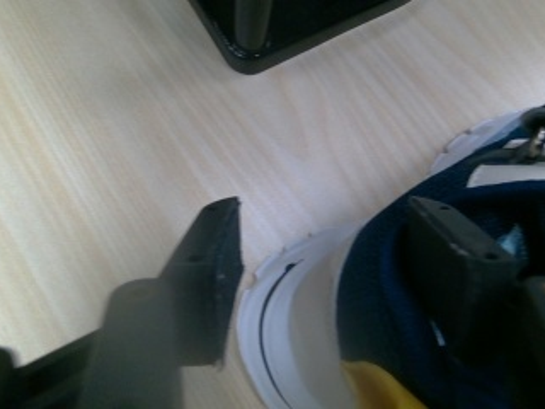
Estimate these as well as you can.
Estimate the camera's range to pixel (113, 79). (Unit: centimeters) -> 18.3 centimeters
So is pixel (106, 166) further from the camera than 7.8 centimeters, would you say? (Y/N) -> Y
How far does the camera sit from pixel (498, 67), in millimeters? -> 212 millimeters
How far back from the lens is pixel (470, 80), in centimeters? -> 20.7 centimeters
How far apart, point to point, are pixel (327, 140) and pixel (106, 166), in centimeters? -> 10.7 centimeters
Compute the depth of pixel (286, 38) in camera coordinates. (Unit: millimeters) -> 185 millimeters
